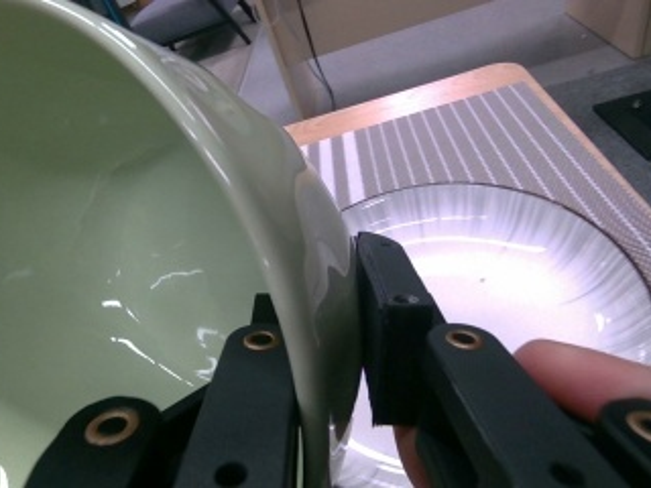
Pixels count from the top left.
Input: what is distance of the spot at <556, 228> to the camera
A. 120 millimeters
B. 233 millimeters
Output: B.
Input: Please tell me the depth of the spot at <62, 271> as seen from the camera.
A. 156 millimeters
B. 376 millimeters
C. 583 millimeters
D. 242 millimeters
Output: A.
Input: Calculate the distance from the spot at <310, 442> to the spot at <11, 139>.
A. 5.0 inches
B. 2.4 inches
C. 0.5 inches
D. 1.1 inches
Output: A.
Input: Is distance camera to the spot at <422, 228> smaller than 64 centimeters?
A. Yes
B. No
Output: A.
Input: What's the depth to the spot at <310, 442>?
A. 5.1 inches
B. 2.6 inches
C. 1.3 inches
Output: B.
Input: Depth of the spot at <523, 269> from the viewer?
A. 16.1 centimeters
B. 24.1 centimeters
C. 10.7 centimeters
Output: B.
